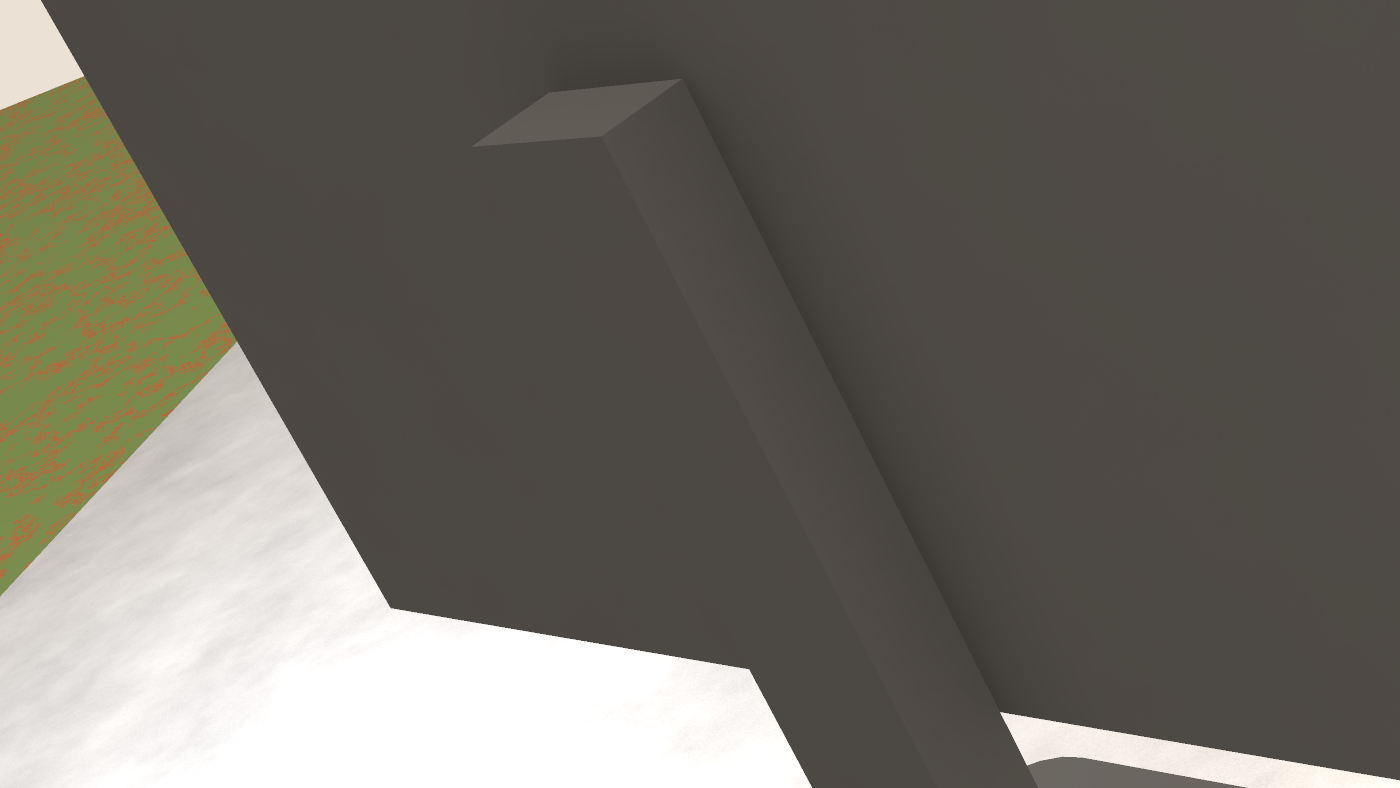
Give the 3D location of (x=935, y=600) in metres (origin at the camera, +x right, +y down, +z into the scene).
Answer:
(0.055, 0.048, 0.714)

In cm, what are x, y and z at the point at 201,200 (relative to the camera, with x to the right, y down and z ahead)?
(-14.7, -5.7, 89.9)

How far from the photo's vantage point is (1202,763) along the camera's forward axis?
2.880ft

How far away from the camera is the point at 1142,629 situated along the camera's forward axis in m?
0.664

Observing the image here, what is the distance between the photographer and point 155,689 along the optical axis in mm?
1325

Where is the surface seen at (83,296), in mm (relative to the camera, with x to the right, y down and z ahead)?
(-1035, -164, 5129)

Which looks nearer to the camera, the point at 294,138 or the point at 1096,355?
the point at 1096,355

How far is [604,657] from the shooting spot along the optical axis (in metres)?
1.136

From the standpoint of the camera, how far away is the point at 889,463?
0.701m

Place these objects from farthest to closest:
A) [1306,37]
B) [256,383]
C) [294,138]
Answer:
[256,383]
[294,138]
[1306,37]

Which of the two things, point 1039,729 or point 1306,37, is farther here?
point 1039,729

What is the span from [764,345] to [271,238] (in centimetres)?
24.1

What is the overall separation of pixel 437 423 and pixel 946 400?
0.237m

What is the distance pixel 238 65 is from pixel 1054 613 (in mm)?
286

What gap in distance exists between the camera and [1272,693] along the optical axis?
0.642 m

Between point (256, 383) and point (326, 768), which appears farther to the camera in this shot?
point (256, 383)

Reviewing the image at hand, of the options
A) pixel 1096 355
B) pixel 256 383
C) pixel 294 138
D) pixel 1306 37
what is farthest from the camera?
pixel 256 383

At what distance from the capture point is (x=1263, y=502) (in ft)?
1.989

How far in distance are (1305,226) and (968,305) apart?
0.106 metres

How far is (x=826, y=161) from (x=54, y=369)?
13.959 feet

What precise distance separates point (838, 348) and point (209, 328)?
12.955 feet

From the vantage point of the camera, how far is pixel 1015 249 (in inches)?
24.34

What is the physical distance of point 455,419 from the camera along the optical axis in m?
0.858
